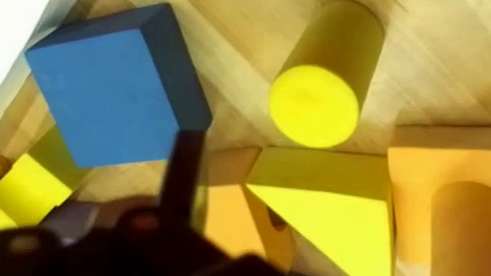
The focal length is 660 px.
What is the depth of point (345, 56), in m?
0.274
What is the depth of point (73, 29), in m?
0.357
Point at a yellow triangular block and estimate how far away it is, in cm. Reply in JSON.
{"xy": [325, 188], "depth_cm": 33.6}
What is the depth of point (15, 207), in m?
0.416
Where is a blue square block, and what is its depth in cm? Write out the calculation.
Pixel: (110, 64)
Endpoints: (53, 115), (191, 63)
Span in pixels = √((191 − 53)² + (115 − 63)²) = 147 px
Actual span ≈ 8.0 cm
Distance = focal length × actual span ÷ span in pixels = 660 × 8.0 ÷ 147 = 35.9 cm
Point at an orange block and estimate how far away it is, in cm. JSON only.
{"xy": [242, 228], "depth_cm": 35.9}
